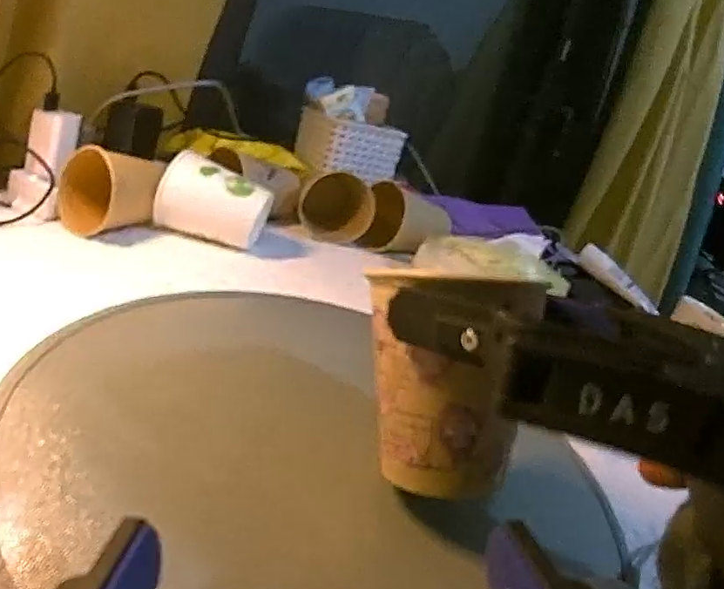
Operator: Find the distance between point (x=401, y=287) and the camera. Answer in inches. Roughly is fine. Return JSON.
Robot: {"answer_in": 7}
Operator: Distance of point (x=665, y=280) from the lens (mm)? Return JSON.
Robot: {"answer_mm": 1116}
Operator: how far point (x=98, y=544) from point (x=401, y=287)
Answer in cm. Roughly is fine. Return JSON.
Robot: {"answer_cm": 13}
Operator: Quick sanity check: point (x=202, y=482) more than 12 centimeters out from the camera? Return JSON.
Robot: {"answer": true}
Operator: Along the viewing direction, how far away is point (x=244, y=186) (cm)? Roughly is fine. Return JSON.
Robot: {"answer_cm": 41}
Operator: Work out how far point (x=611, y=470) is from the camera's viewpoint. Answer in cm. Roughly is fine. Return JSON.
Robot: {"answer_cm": 30}
